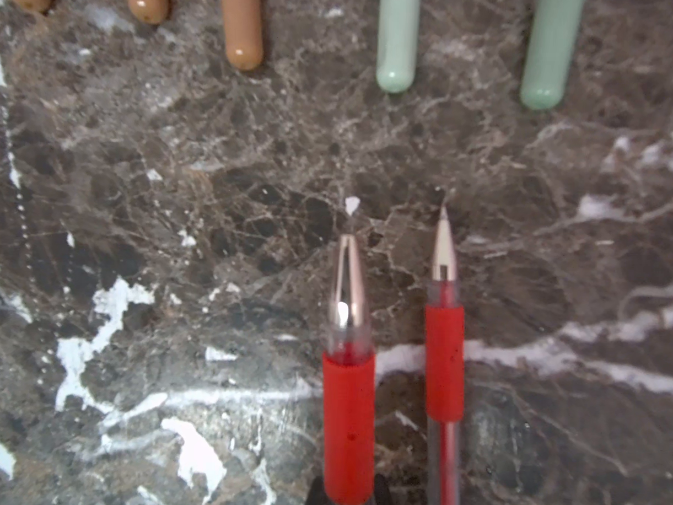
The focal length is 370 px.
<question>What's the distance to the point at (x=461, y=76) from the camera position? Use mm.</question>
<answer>Depth: 103 millimeters.</answer>
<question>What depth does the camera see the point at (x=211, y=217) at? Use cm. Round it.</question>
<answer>It's about 12 centimeters away.</answer>
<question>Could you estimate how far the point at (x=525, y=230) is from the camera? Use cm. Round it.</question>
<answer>Depth: 10 centimeters.</answer>
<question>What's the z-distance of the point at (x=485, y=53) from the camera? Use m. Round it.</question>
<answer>Its depth is about 0.10 meters.</answer>
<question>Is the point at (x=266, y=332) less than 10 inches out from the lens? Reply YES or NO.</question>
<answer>YES</answer>
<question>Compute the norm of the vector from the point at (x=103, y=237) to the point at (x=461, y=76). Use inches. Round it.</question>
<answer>Around 5 inches.</answer>
